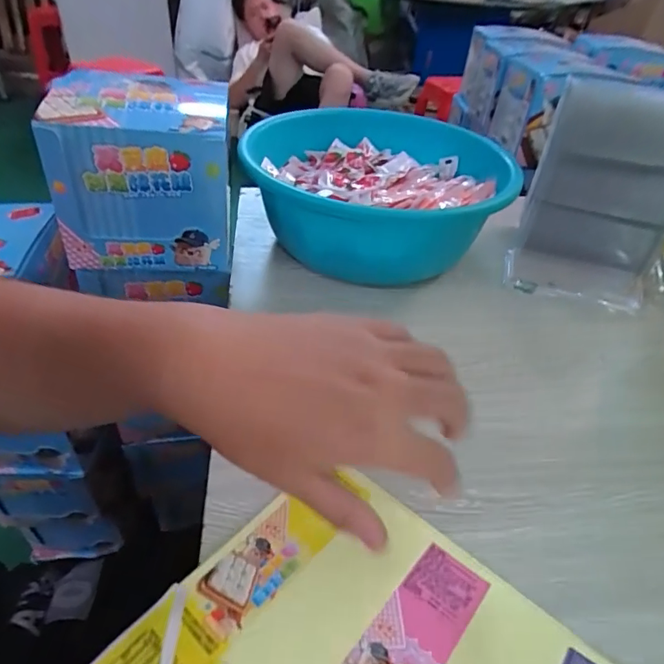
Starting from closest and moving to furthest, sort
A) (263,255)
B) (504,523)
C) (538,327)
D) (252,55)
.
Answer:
1. (504,523)
2. (538,327)
3. (263,255)
4. (252,55)

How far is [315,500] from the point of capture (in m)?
0.236

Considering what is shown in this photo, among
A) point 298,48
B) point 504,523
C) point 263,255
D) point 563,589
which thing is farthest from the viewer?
point 298,48

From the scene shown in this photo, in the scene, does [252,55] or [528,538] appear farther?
[252,55]

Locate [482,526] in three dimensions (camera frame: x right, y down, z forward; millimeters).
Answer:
(93, 120, 295)

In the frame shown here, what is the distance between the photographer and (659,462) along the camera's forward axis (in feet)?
1.105

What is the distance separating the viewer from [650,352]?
1.390 ft

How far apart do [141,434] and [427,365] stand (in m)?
0.513

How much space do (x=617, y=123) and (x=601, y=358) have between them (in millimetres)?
220

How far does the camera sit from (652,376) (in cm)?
40.0

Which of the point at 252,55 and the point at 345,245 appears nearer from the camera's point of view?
the point at 345,245

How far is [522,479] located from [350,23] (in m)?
2.462

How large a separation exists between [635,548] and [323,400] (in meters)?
0.224

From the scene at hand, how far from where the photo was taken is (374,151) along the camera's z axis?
577 mm

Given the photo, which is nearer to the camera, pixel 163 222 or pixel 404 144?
pixel 163 222

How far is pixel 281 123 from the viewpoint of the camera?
0.539 metres

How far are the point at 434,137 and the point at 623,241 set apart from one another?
232 mm

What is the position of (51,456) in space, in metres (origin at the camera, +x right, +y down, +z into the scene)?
(-0.336, 0.149, 0.575)

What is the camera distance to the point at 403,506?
0.299 m

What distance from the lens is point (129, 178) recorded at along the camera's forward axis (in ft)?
1.337

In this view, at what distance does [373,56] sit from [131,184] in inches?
90.20

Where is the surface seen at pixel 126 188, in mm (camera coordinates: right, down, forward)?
(-176, -123, 412)

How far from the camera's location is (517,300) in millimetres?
465
